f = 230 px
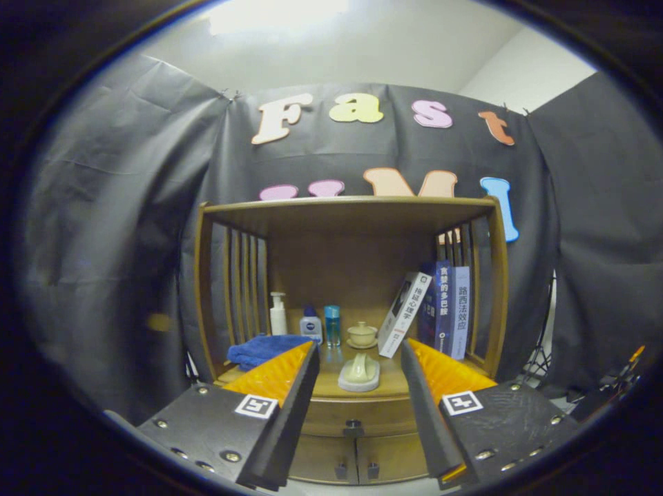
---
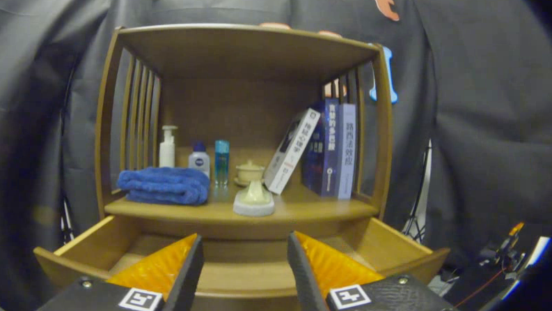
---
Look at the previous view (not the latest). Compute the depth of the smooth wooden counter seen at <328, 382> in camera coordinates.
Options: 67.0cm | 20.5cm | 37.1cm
37.1cm
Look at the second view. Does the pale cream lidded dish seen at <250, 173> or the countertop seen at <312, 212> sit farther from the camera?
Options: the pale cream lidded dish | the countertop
the pale cream lidded dish
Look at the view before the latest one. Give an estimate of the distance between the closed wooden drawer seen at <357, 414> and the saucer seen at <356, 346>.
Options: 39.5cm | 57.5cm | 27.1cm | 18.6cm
27.1cm
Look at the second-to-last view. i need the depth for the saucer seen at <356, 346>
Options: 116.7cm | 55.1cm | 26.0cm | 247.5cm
55.1cm
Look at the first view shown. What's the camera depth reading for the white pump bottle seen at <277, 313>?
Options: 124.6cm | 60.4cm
60.4cm
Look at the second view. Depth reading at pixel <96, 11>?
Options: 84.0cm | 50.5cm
50.5cm
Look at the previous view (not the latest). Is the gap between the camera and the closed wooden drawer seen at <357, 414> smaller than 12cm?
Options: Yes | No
No
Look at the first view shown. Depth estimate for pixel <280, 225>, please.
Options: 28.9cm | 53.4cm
53.4cm
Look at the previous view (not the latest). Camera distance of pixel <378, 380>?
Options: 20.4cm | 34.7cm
34.7cm
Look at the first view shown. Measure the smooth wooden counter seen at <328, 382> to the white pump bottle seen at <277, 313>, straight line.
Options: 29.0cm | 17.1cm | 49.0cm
29.0cm
